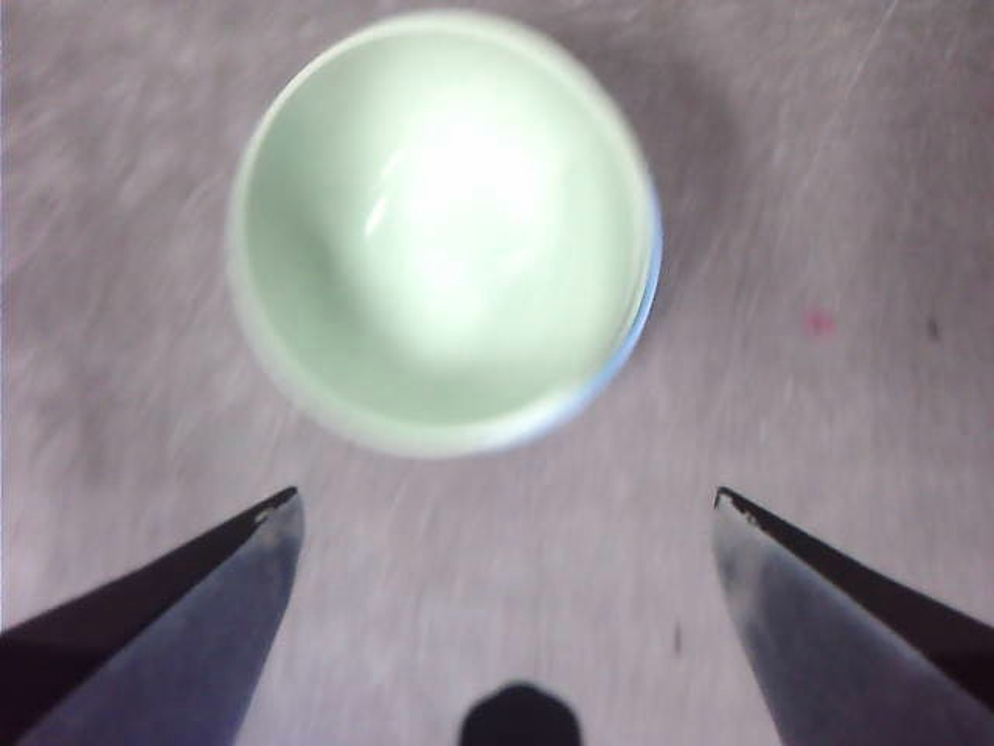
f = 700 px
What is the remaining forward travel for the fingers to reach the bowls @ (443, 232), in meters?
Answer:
0.189 meters.
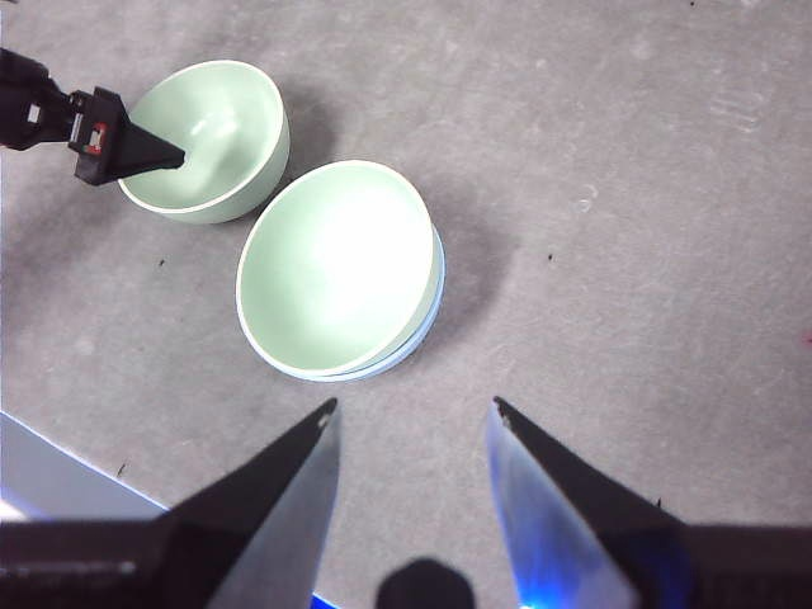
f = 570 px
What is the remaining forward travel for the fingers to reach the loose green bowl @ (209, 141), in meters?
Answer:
0.381 meters.
